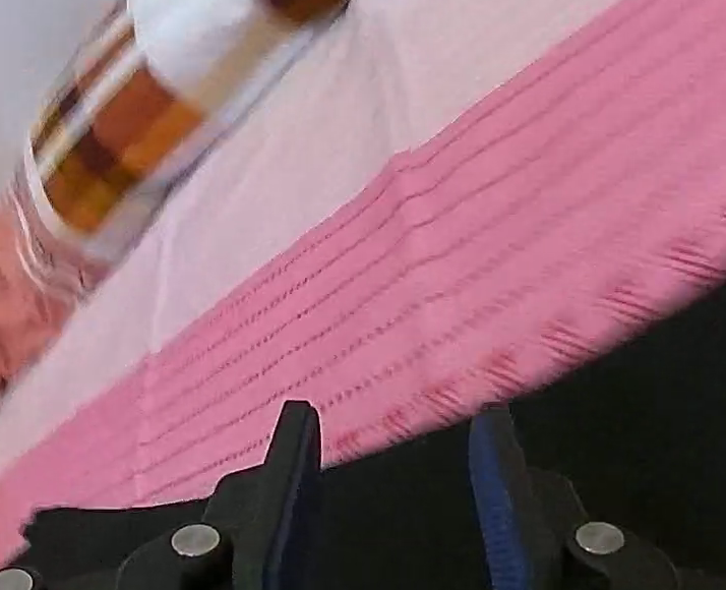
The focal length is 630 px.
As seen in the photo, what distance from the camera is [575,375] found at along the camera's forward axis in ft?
0.578

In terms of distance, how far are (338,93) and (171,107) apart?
16.4 centimetres

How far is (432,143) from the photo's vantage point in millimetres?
281

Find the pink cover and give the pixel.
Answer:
(600, 202)

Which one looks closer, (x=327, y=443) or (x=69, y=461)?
(x=327, y=443)

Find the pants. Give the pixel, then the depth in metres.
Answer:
(700, 465), 0.137 metres

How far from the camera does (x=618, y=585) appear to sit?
0.223ft

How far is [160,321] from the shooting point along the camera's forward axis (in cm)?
41.6

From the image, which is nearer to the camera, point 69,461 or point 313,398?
point 313,398

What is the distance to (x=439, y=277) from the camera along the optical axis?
0.238 m

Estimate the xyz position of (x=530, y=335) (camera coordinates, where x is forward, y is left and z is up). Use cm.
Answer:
(19.5, -5.3, -1.3)

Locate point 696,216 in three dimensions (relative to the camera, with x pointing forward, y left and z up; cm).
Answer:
(16.9, -10.0, 2.3)

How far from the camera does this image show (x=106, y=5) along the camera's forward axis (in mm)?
517

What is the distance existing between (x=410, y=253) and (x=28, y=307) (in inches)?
19.59

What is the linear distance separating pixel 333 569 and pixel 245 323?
0.514 ft

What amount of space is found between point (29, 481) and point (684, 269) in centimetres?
54.5

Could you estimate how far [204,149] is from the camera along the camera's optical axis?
0.490 m

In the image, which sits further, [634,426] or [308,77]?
[308,77]

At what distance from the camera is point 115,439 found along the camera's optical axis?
1.284 ft
